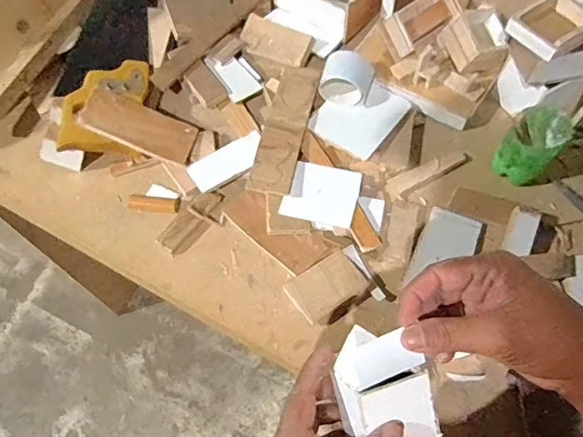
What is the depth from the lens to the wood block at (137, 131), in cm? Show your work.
Edges: (85, 103), (193, 151)
True size parallel to the image plane ≈ 14.5 cm
Size in pixels = sqrt((193 - 85)^2 + (151 - 103)^2) = 118 px
Focal length ≈ 470 px
Depth = focal length * true size / size in pixels = 470 * 14.5 / 118 = 57.8 cm
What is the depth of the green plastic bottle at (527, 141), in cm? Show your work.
Edges: (560, 110), (507, 180)
True size parallel to the image plane ≈ 9.9 cm
Size in pixels = sqrt((560 - 507)^2 + (180 - 110)^2) = 88 px
Depth = focal length * true size / size in pixels = 470 * 9.9 / 88 = 52.9 cm
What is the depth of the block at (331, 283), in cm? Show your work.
Edges: (297, 309), (354, 263)
True size parallel to the image plane ≈ 8.0 cm
Size in pixels = sqrt((354 - 297)^2 + (309 - 263)^2) = 73 px
Depth = focal length * true size / size in pixels = 470 * 8.0 / 73 = 51.5 cm
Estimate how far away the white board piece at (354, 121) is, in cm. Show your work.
Edges: (380, 82), (328, 144)
True size parallel to the image plane ≈ 10.2 cm
Size in pixels = sqrt((380 - 328)^2 + (144 - 82)^2) = 81 px
Depth = focal length * true size / size in pixels = 470 * 10.2 / 81 = 59.2 cm
